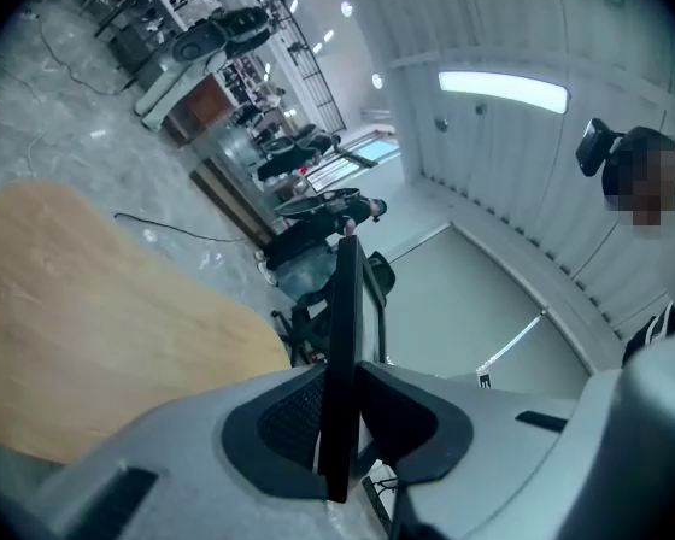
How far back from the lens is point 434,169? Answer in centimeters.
261.1cm
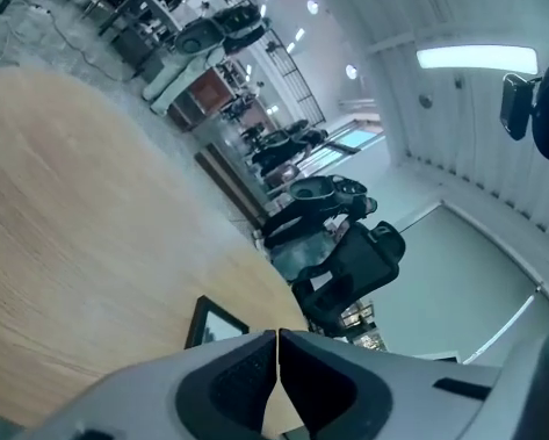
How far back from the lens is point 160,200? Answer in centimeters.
29.4cm
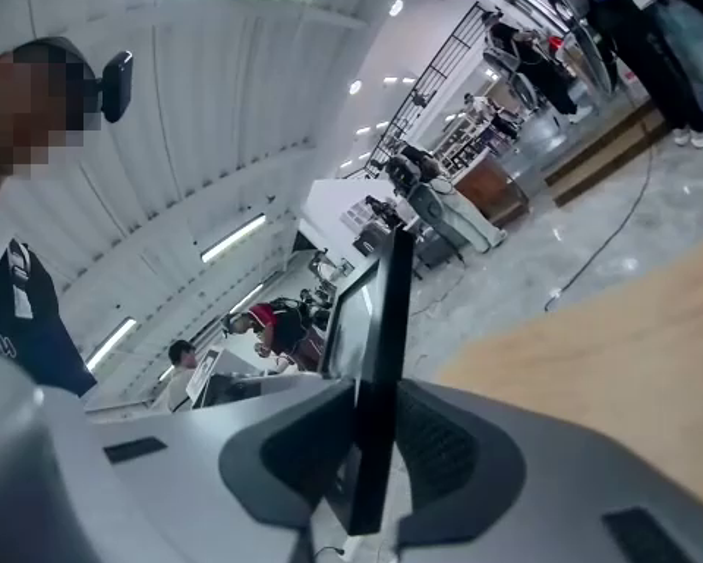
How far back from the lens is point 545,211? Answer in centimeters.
151.5cm
